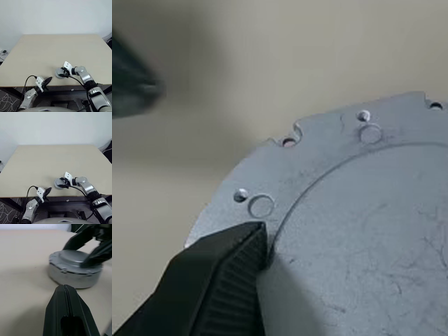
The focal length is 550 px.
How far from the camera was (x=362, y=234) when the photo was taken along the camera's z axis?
9.5cm

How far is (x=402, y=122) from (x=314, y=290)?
0.126 feet

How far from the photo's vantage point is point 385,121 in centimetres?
10.9

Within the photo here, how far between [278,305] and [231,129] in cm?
8.0

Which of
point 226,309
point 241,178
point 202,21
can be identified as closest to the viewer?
point 226,309

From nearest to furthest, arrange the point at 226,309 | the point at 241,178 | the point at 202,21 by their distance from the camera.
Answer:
the point at 226,309
the point at 241,178
the point at 202,21

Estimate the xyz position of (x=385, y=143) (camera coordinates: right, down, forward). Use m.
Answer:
(0.021, -0.005, 0.105)

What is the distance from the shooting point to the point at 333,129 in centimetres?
11.0

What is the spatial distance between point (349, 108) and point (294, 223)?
2.8 cm

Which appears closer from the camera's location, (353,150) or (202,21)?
(353,150)

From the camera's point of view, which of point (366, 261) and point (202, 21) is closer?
point (366, 261)

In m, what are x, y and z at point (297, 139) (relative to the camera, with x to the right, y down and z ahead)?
(0.004, -0.006, 0.112)

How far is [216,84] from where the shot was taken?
0.172 m

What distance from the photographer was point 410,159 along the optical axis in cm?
10.0

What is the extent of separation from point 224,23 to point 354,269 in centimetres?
11.9

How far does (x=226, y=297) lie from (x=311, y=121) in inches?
1.80

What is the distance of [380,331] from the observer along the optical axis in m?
0.086

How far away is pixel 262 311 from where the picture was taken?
0.092 meters

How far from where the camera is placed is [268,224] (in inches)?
4.00

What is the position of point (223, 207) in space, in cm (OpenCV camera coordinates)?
(-1.0, 0.8, 10.7)

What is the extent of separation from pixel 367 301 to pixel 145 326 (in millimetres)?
37

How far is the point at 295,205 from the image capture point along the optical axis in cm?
10.1
